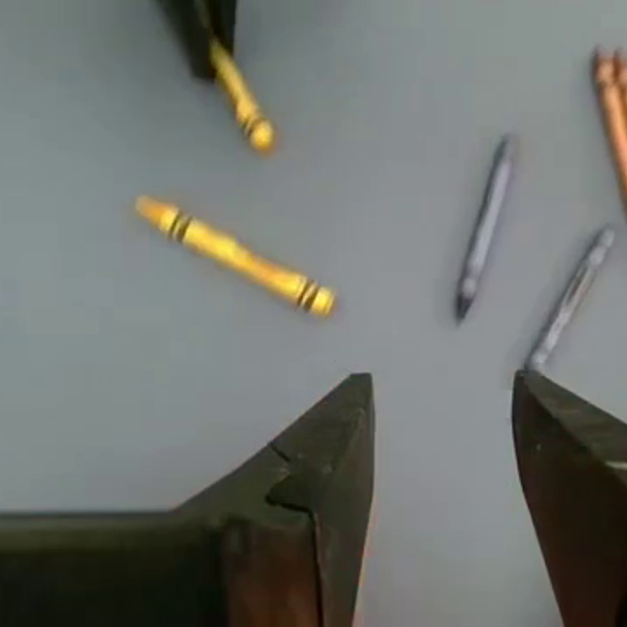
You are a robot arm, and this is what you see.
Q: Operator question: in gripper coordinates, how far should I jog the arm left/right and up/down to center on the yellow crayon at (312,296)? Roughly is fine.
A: To center the yellow crayon at (312,296) on the tool axis, the gripper moves 4 centimeters left and 2 centimeters down.
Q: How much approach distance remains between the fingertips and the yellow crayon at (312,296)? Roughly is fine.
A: The yellow crayon at (312,296): 13 centimeters.
